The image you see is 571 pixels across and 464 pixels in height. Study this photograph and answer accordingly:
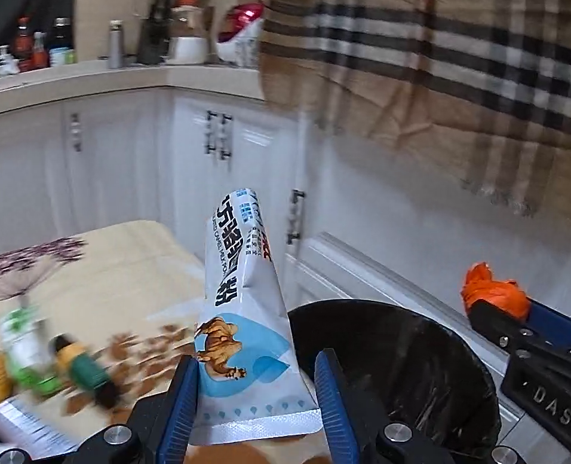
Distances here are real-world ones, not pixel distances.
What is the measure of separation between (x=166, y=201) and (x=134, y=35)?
798mm

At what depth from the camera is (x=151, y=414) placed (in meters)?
0.078

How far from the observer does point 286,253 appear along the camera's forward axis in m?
0.811

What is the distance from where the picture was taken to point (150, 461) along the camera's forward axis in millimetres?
62

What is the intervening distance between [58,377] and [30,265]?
179mm

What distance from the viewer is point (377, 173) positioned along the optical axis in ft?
1.910

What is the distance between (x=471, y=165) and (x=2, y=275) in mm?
550

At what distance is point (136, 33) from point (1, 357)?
60.91 inches

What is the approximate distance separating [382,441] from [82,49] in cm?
167.9

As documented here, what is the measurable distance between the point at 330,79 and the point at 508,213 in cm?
32.3

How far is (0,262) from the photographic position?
0.320m

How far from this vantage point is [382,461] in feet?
0.213

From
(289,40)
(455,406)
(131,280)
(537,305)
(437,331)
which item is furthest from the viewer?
(289,40)

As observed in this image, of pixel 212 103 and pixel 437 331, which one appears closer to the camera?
pixel 437 331

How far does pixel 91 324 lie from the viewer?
26.2 centimetres

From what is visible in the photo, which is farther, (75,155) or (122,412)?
(75,155)

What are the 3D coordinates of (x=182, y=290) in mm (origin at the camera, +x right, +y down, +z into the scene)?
(-92, 51, 316)

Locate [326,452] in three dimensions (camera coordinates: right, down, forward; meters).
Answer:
(0.027, 0.130, 0.189)

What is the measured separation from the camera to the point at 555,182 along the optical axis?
0.330 metres

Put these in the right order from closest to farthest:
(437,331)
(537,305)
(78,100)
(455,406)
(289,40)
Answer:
(537,305), (455,406), (437,331), (289,40), (78,100)

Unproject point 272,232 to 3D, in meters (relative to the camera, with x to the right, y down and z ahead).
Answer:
(-0.029, 0.002, 0.831)

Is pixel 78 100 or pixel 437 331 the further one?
pixel 78 100

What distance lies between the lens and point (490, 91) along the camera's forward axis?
0.356 meters
